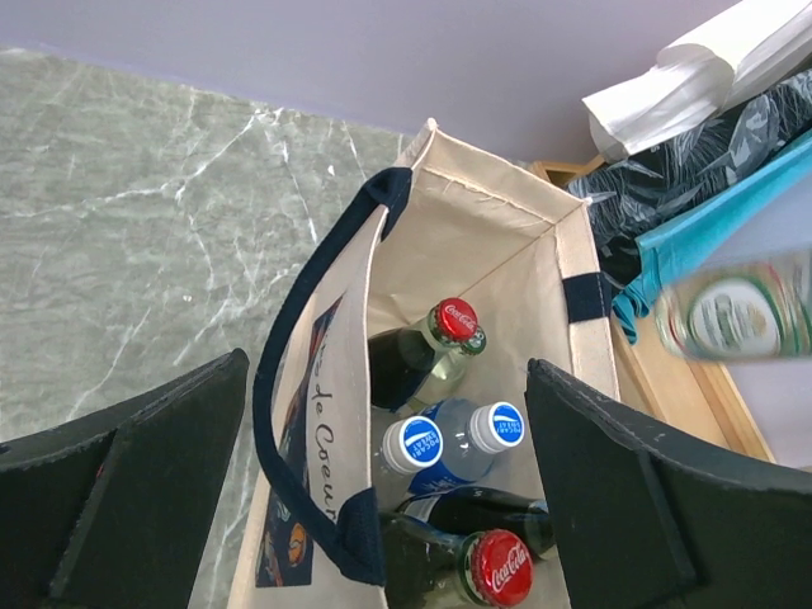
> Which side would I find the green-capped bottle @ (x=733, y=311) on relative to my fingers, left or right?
right
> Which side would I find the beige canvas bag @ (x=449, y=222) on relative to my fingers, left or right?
right
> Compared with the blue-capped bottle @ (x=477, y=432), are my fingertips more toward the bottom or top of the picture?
Top
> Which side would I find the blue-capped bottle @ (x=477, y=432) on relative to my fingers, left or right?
right
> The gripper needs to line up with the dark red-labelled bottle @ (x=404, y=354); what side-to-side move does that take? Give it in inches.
right 0.2
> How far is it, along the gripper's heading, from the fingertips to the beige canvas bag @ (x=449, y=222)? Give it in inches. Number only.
9.0
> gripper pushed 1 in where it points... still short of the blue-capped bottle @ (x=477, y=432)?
Yes
